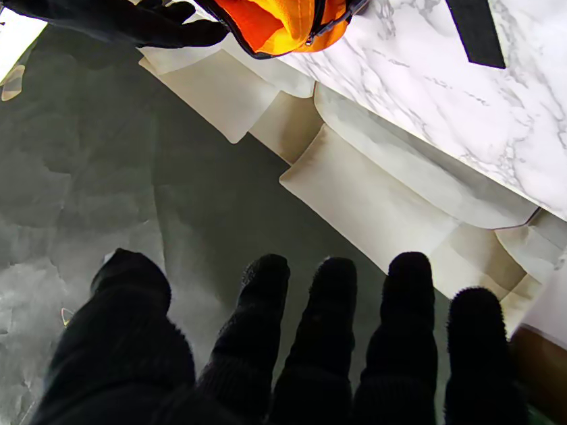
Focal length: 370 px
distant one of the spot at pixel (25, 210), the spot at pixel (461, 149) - The spot at pixel (25, 210)
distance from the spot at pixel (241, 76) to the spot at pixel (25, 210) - 0.577 m
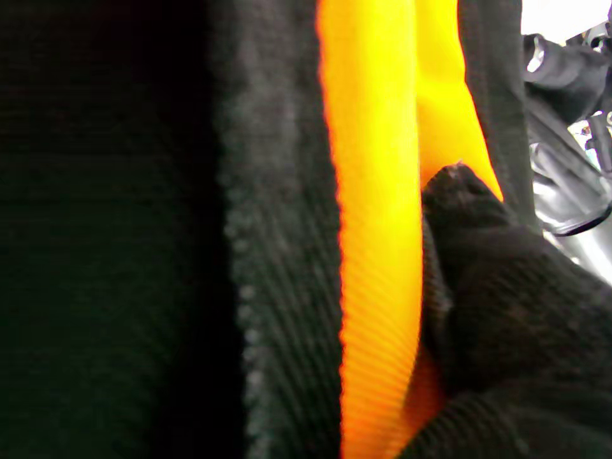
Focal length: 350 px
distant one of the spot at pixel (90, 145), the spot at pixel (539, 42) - The spot at pixel (539, 42)
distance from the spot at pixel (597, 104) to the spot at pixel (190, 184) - 0.303 m
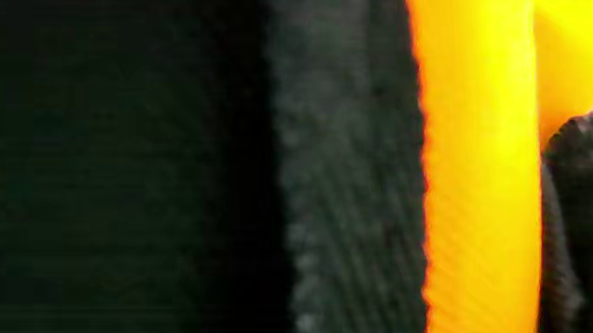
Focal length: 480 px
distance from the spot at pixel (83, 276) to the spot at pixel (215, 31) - 0.042 m
